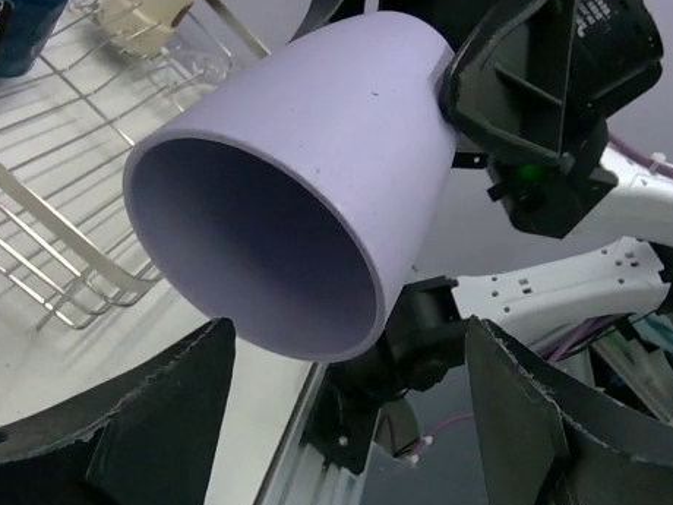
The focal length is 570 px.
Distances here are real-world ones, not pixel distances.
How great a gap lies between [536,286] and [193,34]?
55.3 centimetres

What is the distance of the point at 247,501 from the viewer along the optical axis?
1.465 feet

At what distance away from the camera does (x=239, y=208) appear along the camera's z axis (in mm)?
194

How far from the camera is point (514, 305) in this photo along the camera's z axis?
507 millimetres

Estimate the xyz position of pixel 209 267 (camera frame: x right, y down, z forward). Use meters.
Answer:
(-0.040, 0.005, 0.187)

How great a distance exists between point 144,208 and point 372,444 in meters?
0.464

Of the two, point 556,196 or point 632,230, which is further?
point 632,230

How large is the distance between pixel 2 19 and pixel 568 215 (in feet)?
1.359

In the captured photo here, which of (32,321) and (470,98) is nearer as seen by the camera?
(470,98)

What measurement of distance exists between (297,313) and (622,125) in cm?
67.0

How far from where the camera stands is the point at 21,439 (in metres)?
0.077

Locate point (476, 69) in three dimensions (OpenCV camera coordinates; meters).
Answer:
(0.043, -0.056, 0.174)

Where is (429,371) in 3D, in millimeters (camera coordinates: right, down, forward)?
(87, 110, 523)

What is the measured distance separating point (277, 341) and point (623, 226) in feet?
1.082

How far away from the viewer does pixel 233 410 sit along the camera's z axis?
0.486 m

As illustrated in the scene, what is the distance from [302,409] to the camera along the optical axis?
0.538 meters

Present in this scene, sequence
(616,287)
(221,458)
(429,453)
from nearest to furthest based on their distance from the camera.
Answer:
(221,458)
(616,287)
(429,453)

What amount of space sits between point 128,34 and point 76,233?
34.6 centimetres

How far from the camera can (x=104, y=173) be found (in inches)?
21.00

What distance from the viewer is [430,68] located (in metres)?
0.177

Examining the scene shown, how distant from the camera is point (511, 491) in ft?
0.337

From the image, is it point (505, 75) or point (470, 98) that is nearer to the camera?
point (470, 98)

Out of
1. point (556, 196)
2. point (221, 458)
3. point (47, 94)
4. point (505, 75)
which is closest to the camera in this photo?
point (505, 75)
